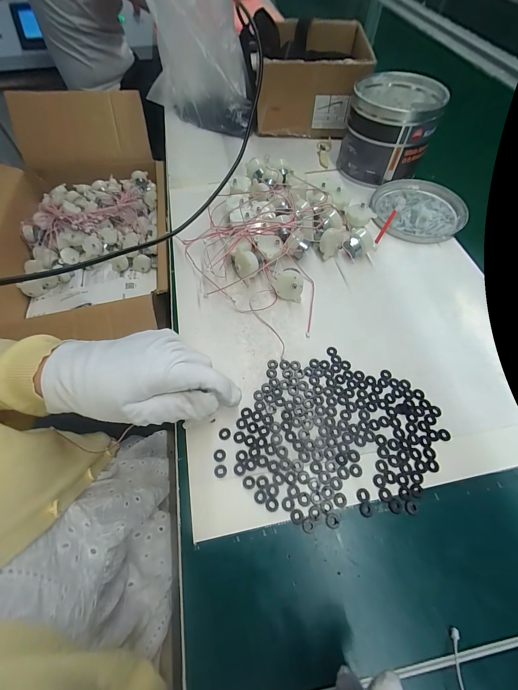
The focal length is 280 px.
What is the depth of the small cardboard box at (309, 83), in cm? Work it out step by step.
Opposite edges: (316, 18), (316, 138)
Real size ≈ 22.5 cm
Size in the image = 138 − 18 = 120 px
Distance from the camera = focal length × real size ÷ size in the image = 280 × 22.5 ÷ 120 = 52.5 cm
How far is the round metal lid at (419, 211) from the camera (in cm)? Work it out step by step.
Opposite edges: (370, 199), (467, 223)
Real size ≈ 14.6 cm
Size in the image = √((467 − 370)² + (223 − 199)²) = 100 px
Distance from the camera = focal length × real size ÷ size in the image = 280 × 14.6 ÷ 100 = 40.9 cm
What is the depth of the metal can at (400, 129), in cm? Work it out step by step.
Opposite edges: (408, 72), (370, 186)
Real size ≈ 18.6 cm
Size in the image = √((408 − 370)² + (186 − 72)²) = 120 px
Distance from the camera = focal length × real size ÷ size in the image = 280 × 18.6 ÷ 120 = 43.4 cm
